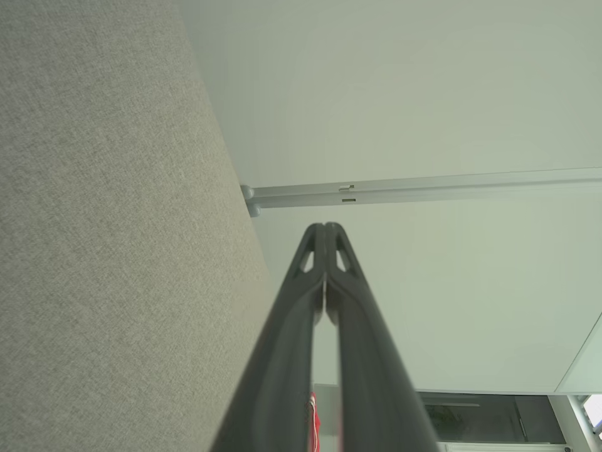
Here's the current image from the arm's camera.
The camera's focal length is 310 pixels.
- Now determine: the surface at column 248, row 130 or the surface at column 95, row 381, which is farther from the camera?
- the surface at column 248, row 130
- What's the as-the-crow-flies distance from the surface at column 133, row 219 to the surface at column 103, row 267? Measure in m.
- approx. 0.042 m
- Who is nearer to the camera, the surface at column 211, row 17 or the surface at column 74, row 336?
- the surface at column 74, row 336
